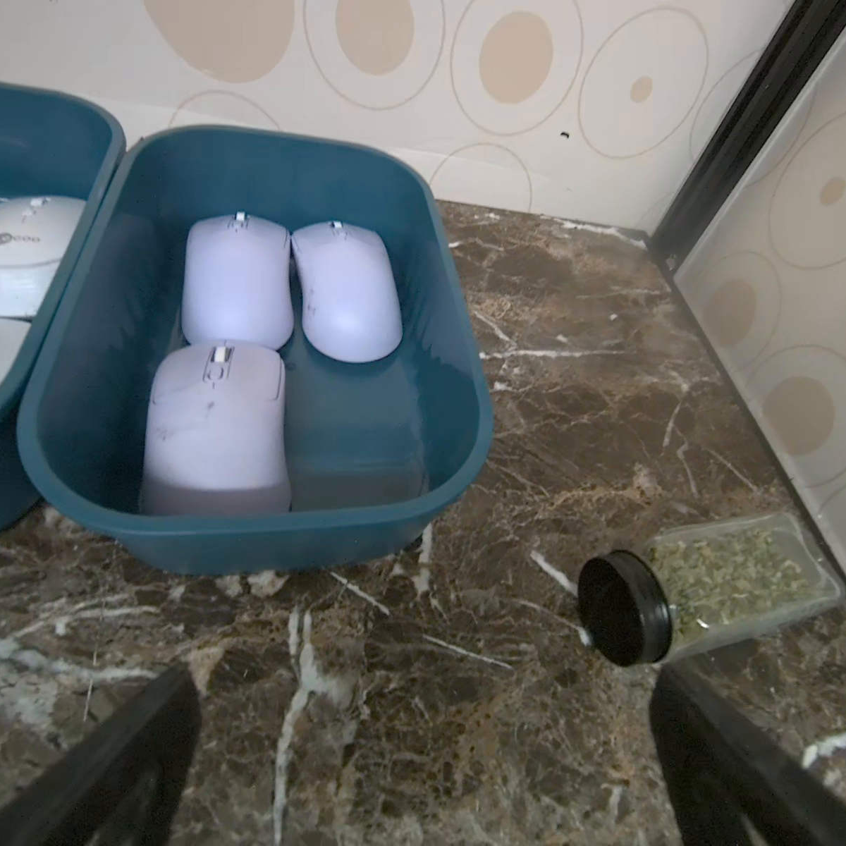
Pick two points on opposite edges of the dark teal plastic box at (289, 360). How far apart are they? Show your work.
Physical size ≈ 16.3 cm
Endpoints: (50, 331), (485, 384)
Apparent size = sqrt((485 - 50)^2 + (384 - 331)^2) = 438 px
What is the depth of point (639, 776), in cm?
18.8
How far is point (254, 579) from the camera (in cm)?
20.1
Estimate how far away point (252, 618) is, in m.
0.192
